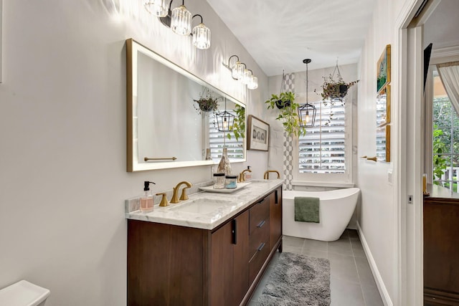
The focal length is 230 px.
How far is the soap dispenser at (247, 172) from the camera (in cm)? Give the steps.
Endpoints: (248, 165), (248, 181)
Actual span ~ 20.3 cm
Apparent span = 181 - 165 = 16 px
Distance from the camera = focal length * actual span / apparent span = 230 * 20.3 / 16 = 291.8 cm
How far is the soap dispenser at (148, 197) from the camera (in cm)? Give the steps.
Endpoints: (148, 180), (146, 211)
Actual span ~ 18.7 cm
Apparent span = sqrt((148 - 146)**2 + (211 - 180)**2) = 31 px
Distance from the camera = focal length * actual span / apparent span = 230 * 18.7 / 31 = 138.7 cm
